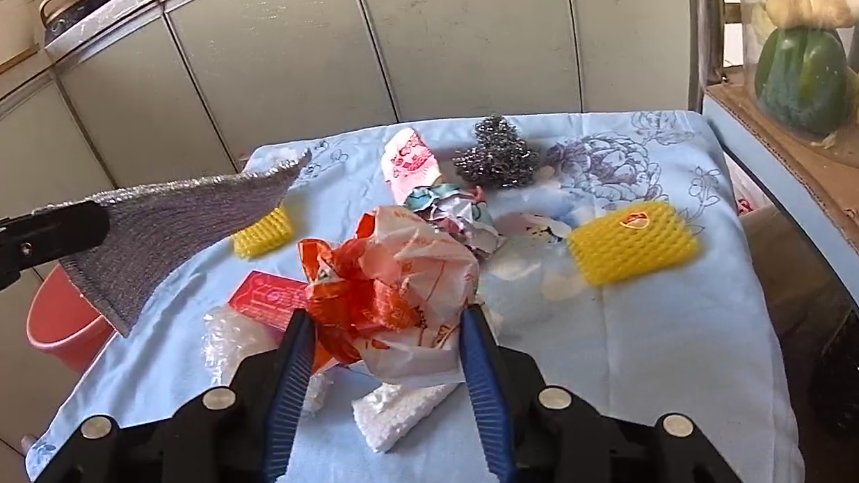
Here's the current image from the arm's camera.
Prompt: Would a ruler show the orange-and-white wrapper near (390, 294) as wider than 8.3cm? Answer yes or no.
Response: No

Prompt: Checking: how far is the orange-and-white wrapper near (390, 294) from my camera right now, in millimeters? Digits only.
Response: 116

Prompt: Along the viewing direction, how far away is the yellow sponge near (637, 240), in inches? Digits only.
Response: 9.2

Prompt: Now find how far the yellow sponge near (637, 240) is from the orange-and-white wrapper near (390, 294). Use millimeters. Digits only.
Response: 194

